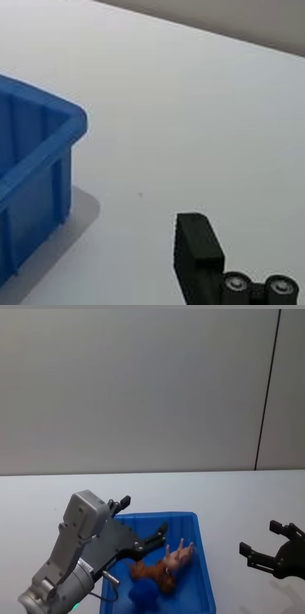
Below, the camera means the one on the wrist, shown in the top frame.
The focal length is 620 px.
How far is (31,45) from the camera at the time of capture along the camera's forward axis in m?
0.534

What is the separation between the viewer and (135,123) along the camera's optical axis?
457 millimetres

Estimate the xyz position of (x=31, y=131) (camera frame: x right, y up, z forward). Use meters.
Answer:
(-0.072, 0.012, 0.367)

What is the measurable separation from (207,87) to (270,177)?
104 millimetres

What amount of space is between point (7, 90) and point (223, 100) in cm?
18.5

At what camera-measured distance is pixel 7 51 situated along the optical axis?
52.6cm

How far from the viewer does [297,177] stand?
0.424 meters

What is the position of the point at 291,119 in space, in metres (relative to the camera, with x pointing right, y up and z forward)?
(0.097, 0.025, 0.471)

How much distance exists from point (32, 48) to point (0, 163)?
16.8cm

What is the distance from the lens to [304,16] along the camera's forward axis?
52.8cm

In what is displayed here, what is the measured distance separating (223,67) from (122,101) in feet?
0.309

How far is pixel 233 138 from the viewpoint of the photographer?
452 millimetres

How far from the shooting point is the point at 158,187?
0.409 m

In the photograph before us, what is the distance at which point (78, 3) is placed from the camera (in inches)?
23.26

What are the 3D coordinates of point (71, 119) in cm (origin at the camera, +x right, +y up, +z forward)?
(-4.4, 1.8, 34.1)

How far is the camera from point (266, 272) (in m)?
0.363

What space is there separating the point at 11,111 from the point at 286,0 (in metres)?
0.269
